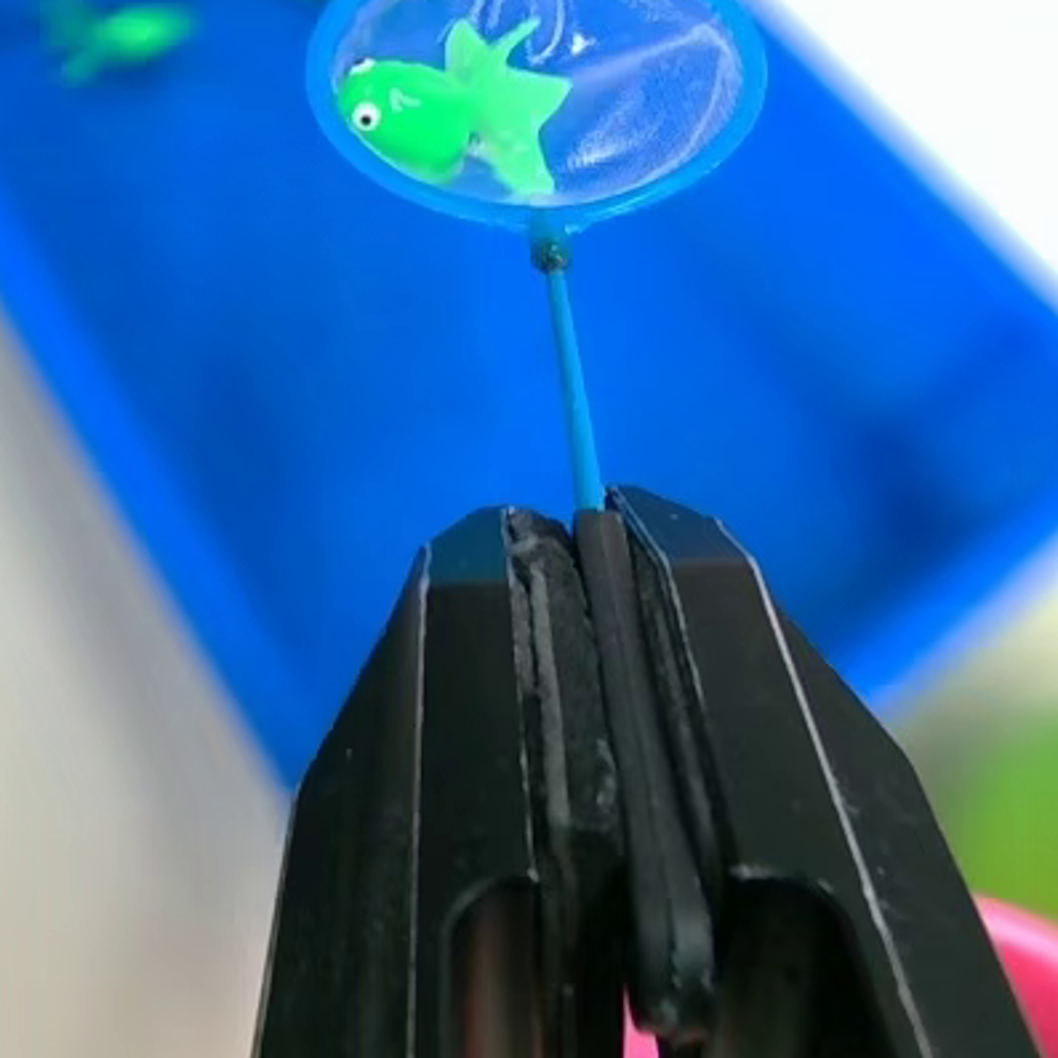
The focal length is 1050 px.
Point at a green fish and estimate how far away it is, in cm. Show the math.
Location: (425, 115)
Endpoints: (345, 79), (553, 112)
Apparent size = sqrt((553 - 345)**2 + (112 - 79)**2) = 211 px
Real size ~ 3.6 cm
Distance from the camera = focal length * real size / apparent size = 1050 * 3.6 / 211 = 17.9 cm
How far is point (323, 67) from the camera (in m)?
0.181
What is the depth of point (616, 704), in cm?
6.5
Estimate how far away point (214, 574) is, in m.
0.175
